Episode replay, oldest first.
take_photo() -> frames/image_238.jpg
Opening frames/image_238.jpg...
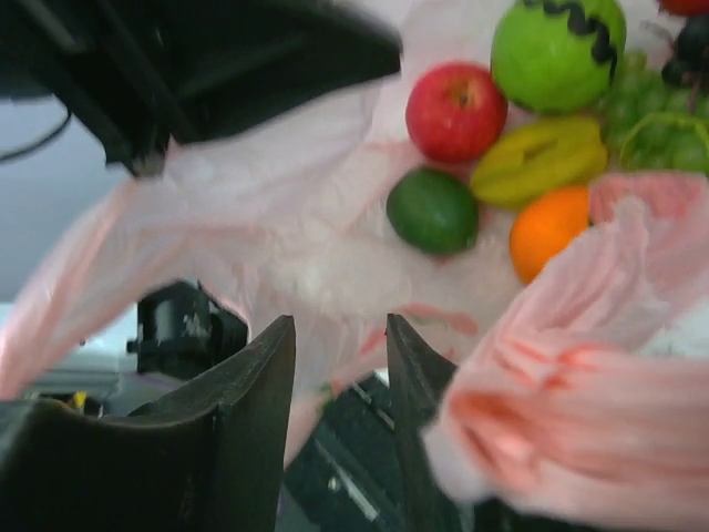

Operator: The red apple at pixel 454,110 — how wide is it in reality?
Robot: 71 mm
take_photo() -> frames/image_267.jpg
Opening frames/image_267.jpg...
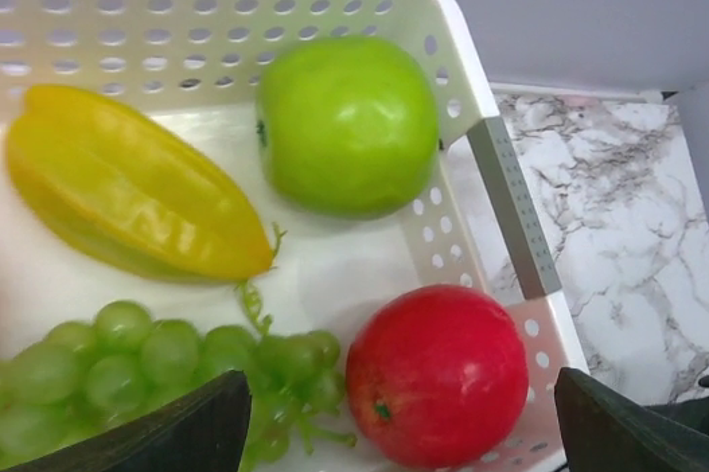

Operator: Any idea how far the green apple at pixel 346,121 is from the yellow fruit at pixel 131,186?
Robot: 78 mm
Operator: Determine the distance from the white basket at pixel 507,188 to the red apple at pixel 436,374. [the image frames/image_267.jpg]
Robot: 85 mm
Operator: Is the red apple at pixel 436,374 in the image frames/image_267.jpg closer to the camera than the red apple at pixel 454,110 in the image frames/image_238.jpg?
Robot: Yep
